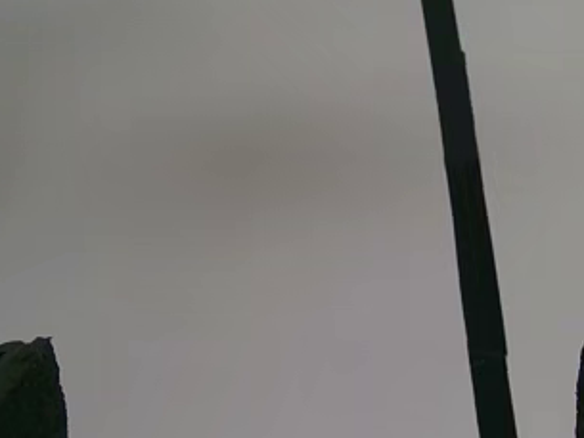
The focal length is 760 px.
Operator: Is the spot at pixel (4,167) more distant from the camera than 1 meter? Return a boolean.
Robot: False
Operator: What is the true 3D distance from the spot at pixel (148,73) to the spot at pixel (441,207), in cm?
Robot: 19.3 centimeters
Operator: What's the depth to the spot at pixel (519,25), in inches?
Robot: 17.2 inches
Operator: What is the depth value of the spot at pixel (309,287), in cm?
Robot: 40.2 centimeters
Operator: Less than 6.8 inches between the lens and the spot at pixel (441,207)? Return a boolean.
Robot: False
